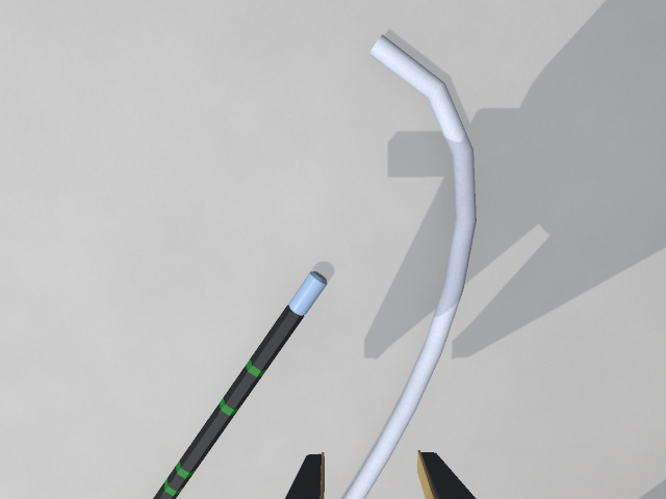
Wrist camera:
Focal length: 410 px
- In this photo, does the spot at (652, 98) lie less than 0.31 m from the point the shot was taken from? Yes or no?
- Yes
- Can you tell how far the pencil at (244, 385) is from the camera, in metres?
- Roughly 0.138 m
- how far away is the spot at (195, 161) from the camera in this shot
I need it in metres.
- Roughly 0.132 m
